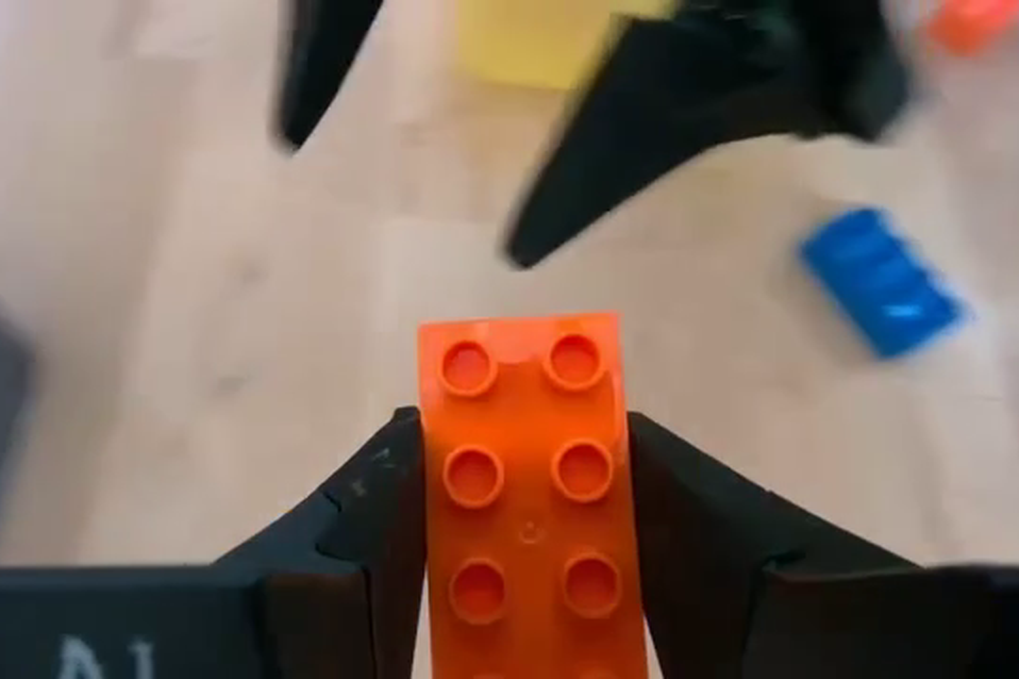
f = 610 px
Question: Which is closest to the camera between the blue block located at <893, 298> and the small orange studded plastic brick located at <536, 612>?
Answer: small orange studded plastic brick

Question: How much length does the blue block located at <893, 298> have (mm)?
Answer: 62

